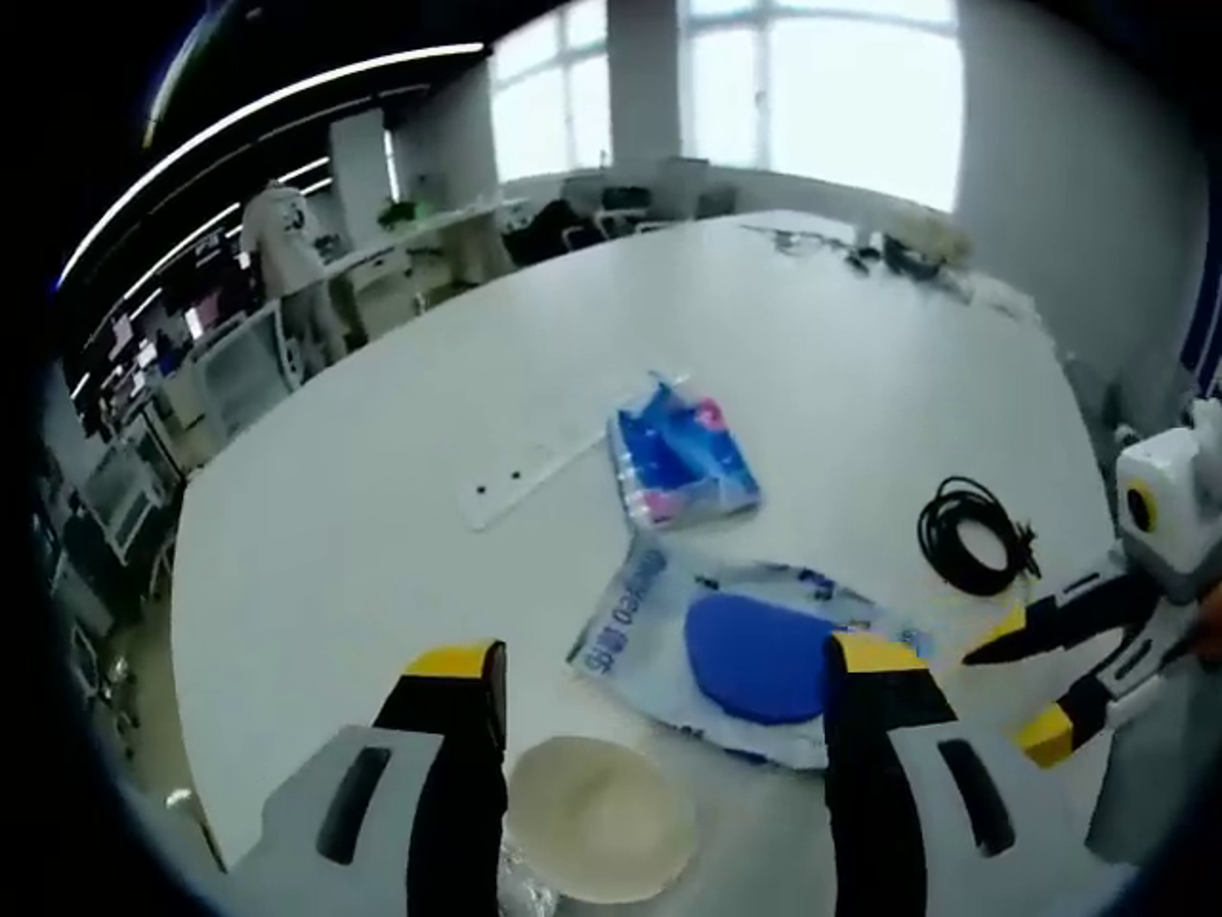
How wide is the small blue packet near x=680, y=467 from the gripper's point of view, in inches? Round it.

4 in

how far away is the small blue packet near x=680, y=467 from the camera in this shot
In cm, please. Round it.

31 cm

